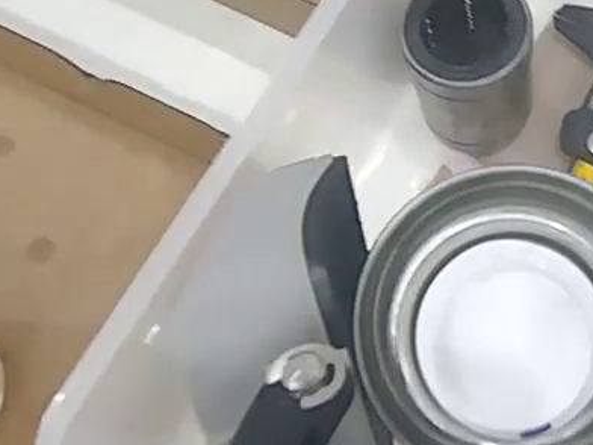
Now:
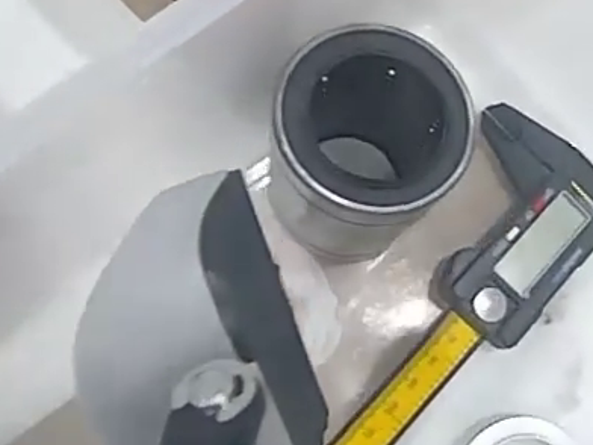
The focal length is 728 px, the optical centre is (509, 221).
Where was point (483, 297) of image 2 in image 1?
[592, 140]
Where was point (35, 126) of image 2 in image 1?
[277, 89]
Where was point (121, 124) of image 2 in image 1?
[320, 87]
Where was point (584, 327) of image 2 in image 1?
out of view
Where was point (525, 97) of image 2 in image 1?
out of view
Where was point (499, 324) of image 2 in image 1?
out of view
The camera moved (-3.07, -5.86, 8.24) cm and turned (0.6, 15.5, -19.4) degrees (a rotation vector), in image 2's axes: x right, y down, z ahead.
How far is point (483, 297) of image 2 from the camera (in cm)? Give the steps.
Same point in image 1: (592, 140)
Lens distortion: small
With the camera's turn undone = (592, 140) rotated by (-0.6, -15.5, 19.4) degrees = (419, 146)
Disparity in y = 146 - 297 = -151 px
Pixels from centre = 146 - 221 = -75 px
Depth = (focal length × move down - pixels from centre × move ahead) / disparity = (728 × (-5.86) - (-75) × 8.24) / (-151) = (-4266.08 - (-618)) / (-151) = -3648.08 / (-151) = 24.2 cm
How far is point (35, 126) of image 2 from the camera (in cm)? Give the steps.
Same point in image 1: (277, 89)
Lens distortion: too large to triangulate
Depth by eye ≈ 13.6 cm
